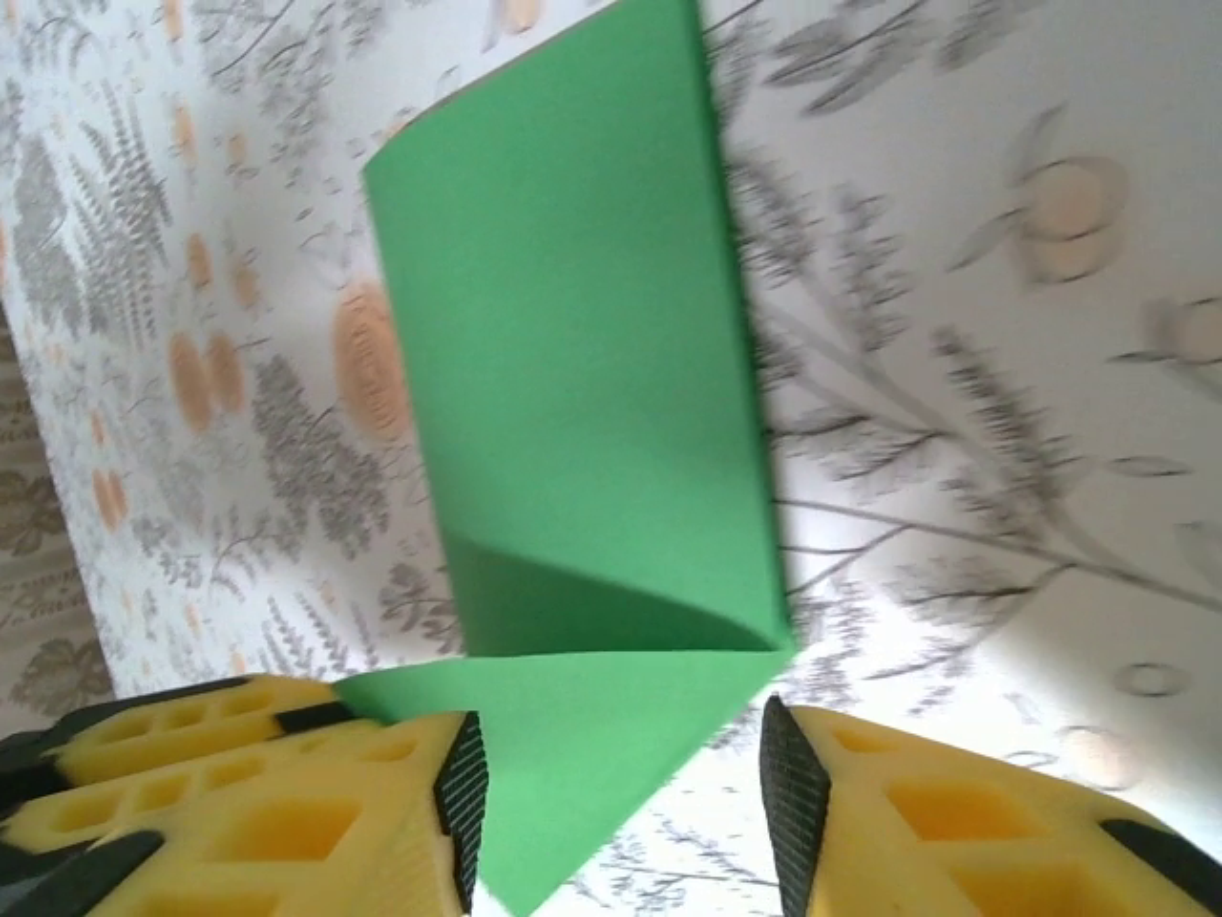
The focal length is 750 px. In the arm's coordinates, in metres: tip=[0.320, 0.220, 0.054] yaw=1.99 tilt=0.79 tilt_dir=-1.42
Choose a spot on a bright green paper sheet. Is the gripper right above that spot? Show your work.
Bright green paper sheet: pixel (554, 214)
Where the gripper would land: (798, 629)
Error right in the image ≈ -0.051 m
Error up in the image ≈ 0.067 m
Image right, in the arm's axes = (cos(yaw), sin(yaw)) = (cos(1.99), sin(1.99)) = (-0.407, 0.913)
Image up, in the arm's axes = (-sin(yaw), cos(yaw)) = (-0.913, -0.407)
Move = error right · image right + error up · image up = -0.051 · (-0.407, 0.913) + 0.067 · (-0.913, -0.407) = (-0.040, -0.074) m
Goal = tip + move = (0.320, 0.220) + (-0.040, -0.074) = (0.280, 0.146) m
Length of the move = √((-0.040)² + (-0.074)²) = 0.084 m
Lined up (within 0.02 m)? 0.084 ≥ 0.02, so no
